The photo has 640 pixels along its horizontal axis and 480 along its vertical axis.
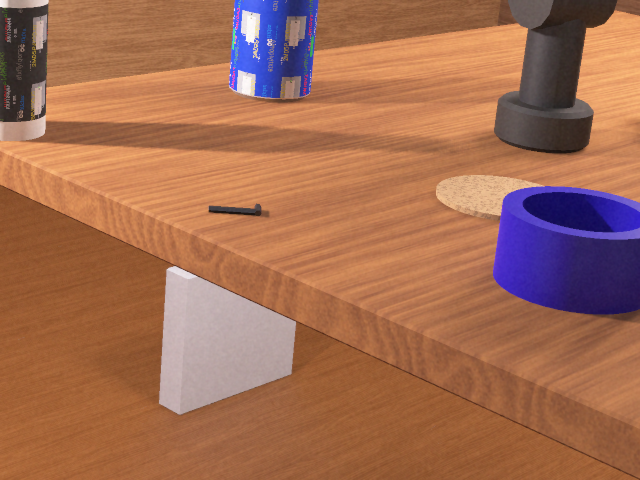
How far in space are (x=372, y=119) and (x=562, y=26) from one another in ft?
0.60

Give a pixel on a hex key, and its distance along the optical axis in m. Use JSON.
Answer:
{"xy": [236, 210], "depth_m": 0.964}

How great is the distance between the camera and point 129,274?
10.275 ft

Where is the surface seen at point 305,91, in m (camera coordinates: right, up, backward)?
(-0.013, 0.133, -1.275)

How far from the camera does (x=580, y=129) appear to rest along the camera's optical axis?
1.18 metres

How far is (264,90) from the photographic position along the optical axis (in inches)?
49.41

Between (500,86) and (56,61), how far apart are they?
2.42 meters

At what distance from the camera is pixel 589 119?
3.906ft

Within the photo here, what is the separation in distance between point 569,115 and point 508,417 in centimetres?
46.1

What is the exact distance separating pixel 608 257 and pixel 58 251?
2505 mm

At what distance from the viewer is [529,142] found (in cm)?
118.2

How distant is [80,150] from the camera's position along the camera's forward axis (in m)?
1.07

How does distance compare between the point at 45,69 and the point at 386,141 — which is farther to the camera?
the point at 386,141

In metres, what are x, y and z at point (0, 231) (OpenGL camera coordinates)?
(-0.745, 0.020, -3.313)

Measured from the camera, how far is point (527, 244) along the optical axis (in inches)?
33.63

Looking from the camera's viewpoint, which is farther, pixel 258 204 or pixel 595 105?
pixel 595 105

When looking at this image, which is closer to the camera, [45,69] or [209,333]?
[45,69]

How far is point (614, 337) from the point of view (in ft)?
2.69
